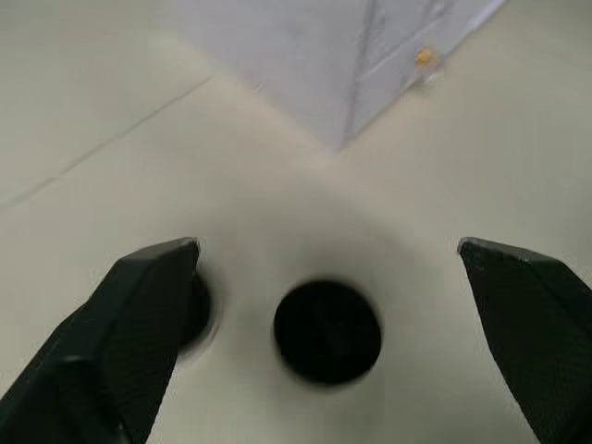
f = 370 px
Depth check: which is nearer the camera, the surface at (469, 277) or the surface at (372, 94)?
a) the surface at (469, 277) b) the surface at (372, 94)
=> a
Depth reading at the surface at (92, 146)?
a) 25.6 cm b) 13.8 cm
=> a
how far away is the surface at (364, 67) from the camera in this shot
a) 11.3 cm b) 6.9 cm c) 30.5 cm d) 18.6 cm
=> d
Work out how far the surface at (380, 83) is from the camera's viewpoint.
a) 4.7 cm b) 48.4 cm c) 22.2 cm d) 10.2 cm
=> c
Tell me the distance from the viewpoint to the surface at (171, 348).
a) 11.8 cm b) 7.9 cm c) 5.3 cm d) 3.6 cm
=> b
